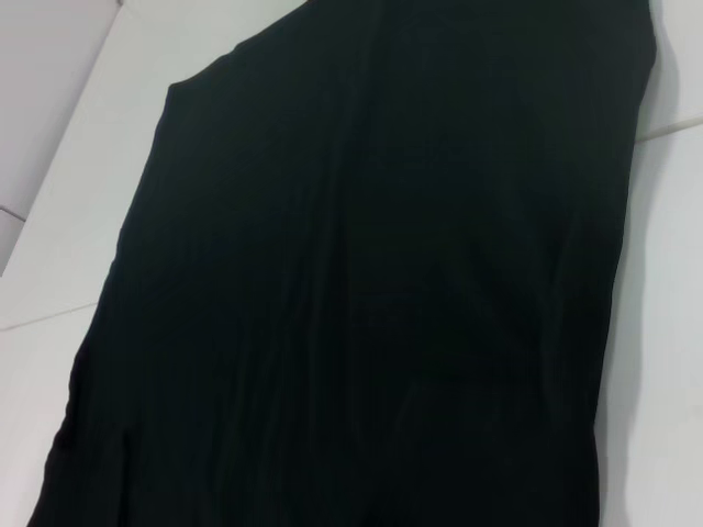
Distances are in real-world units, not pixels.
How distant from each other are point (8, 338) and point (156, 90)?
1.113 ft

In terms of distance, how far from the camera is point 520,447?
0.307 meters

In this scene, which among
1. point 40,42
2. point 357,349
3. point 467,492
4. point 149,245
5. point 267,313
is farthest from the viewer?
point 40,42

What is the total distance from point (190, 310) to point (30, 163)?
580 mm

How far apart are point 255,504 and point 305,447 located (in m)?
0.046

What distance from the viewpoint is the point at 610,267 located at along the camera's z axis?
1.042ft

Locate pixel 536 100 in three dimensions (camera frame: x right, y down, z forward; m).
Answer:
(0.106, -0.099, 0.399)

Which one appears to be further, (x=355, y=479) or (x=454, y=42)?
(x=454, y=42)

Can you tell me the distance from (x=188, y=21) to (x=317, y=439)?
0.663m

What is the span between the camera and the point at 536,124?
0.391 metres

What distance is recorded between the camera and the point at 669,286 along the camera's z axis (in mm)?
303

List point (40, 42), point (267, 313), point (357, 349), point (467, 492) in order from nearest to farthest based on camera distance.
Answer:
point (467, 492)
point (357, 349)
point (267, 313)
point (40, 42)

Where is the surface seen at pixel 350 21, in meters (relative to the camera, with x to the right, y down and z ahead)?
(-0.007, -0.213, 0.583)

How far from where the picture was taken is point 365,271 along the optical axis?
0.428 meters

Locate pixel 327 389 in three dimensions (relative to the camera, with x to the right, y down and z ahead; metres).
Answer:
(-0.019, 0.075, 0.400)

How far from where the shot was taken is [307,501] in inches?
14.57

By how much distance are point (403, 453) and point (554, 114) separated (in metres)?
0.209

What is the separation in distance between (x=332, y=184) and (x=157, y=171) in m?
0.287

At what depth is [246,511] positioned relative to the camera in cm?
39.9

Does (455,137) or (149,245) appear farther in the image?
(149,245)

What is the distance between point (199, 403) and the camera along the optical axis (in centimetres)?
47.5

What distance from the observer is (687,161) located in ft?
1.069

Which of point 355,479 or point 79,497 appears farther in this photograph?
point 79,497
